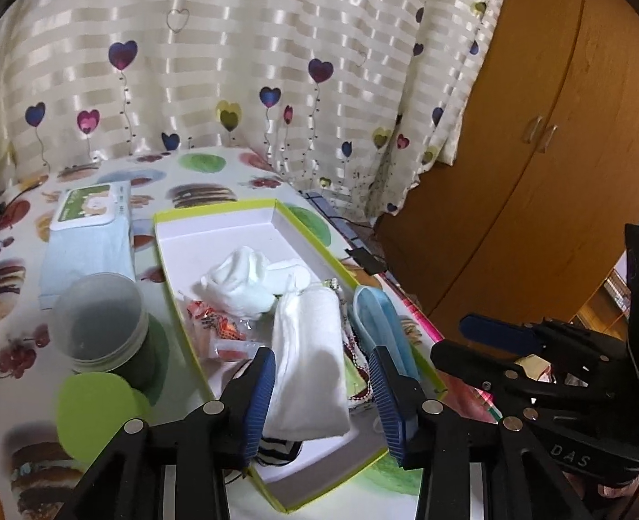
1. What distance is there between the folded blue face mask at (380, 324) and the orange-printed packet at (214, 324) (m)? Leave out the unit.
0.115
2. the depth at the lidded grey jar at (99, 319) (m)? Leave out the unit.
0.123
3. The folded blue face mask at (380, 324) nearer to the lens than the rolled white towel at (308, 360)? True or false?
False
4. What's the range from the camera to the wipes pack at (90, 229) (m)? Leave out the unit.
0.163
